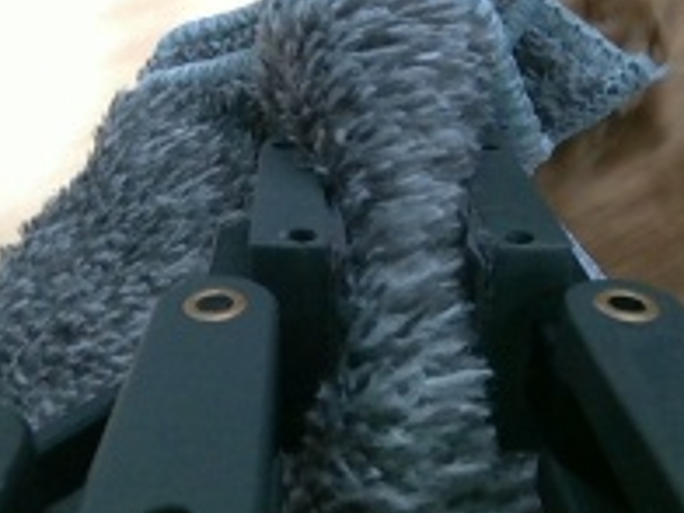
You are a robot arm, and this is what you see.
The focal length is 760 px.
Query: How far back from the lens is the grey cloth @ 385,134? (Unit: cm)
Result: 9.6
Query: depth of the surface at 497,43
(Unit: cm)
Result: 10.6
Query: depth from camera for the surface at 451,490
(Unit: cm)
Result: 8.2
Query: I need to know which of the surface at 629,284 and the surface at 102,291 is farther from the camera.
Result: surface at 102,291
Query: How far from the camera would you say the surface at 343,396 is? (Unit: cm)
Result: 8.7
